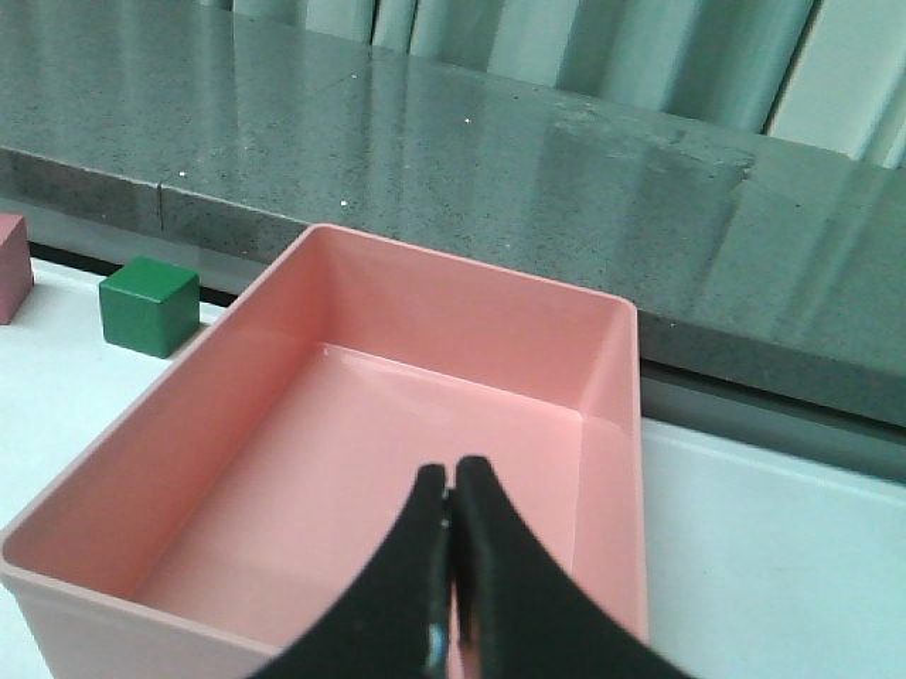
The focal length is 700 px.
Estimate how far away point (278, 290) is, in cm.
45.0
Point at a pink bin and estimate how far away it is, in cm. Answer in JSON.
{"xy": [218, 517], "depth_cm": 39.5}
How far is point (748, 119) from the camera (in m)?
1.04
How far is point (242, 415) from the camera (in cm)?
43.8
